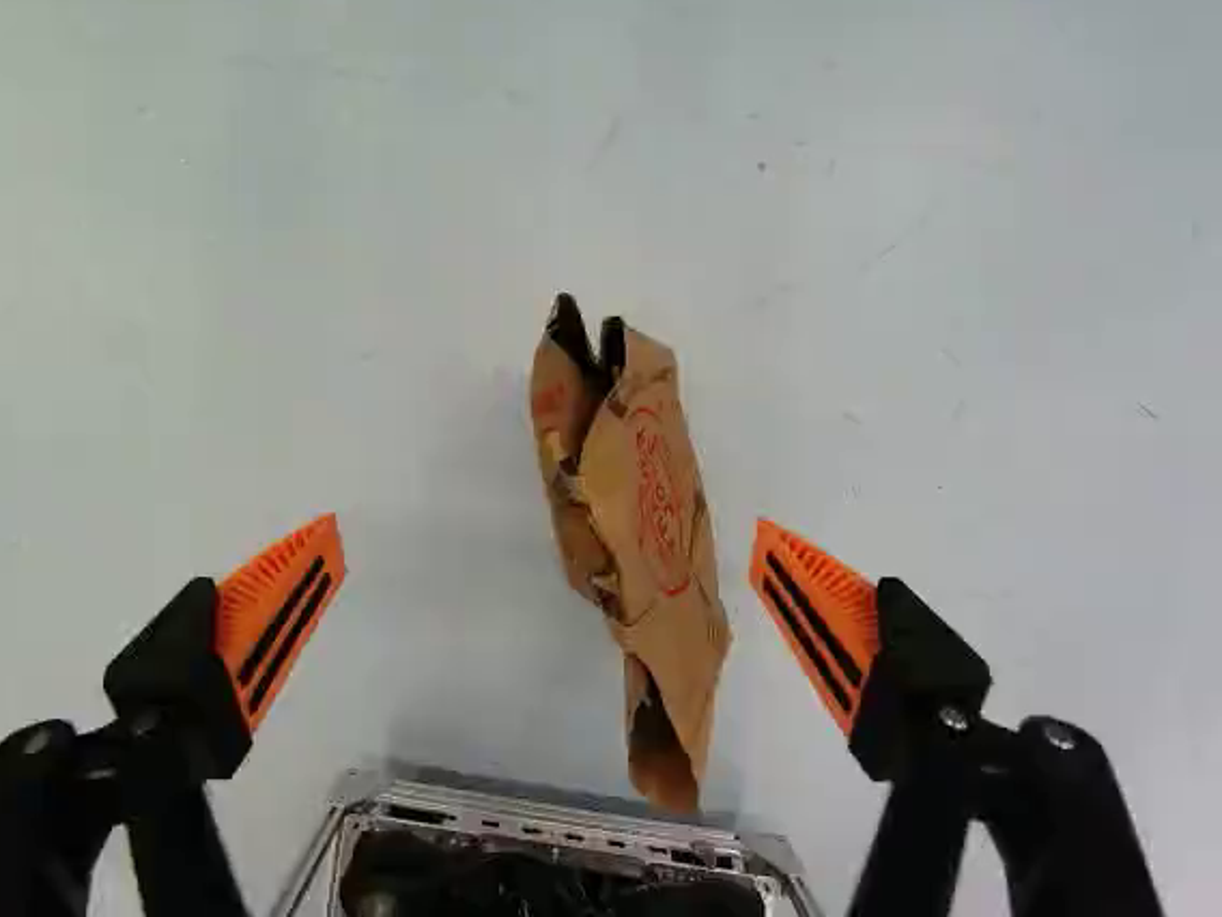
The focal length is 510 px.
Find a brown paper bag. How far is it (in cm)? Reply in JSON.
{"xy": [616, 459], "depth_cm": 41.7}
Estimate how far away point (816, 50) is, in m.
0.681
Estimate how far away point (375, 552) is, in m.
0.717
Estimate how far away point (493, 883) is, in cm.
55.2
